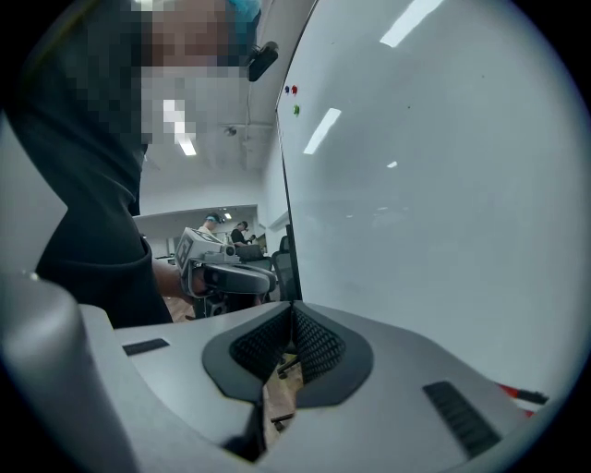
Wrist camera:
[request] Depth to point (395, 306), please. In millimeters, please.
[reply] About 147mm from the camera.
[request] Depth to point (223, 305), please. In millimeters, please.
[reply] About 183mm from the camera.
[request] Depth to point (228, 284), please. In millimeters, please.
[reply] About 163mm from the camera.
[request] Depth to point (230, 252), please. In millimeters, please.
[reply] About 243mm from the camera.
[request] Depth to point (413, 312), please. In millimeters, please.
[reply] About 123mm from the camera.
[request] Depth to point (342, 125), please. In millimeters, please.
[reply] About 185mm from the camera.
